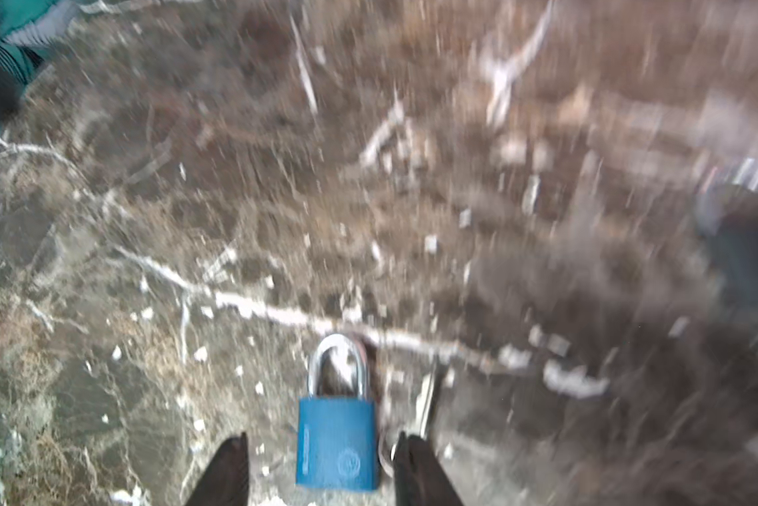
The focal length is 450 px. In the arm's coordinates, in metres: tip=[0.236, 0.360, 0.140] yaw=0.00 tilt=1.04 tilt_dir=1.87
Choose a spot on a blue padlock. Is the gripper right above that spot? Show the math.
Blue padlock: pixel (338, 462)
Where the gripper would land: (438, 463)
Error right in the picture: about -0.040 m
Error up in the picture: about 0.001 m
Picture right, in the arm's axes = (cos(yaw), sin(yaw)) = (cos(0.00), sin(0.00)) = (1.000, 0.000)
Picture up, in the arm's axes = (-sin(yaw), cos(yaw)) = (0.000, 1.000)
Move = error right * picture right + error up * picture up = -0.040 * (1.000, 0.000) + 0.001 * (0.000, 1.000) = (-0.040, 0.001) m
Goal = tip + move = (0.236, 0.360) + (-0.040, 0.001) = (0.196, 0.361) m
Distance to move = sqrt((-0.040)^2 + 0.001^2) = 0.040 m
Lined up (within 0.02 m)? 0.040 >= 0.02, so no
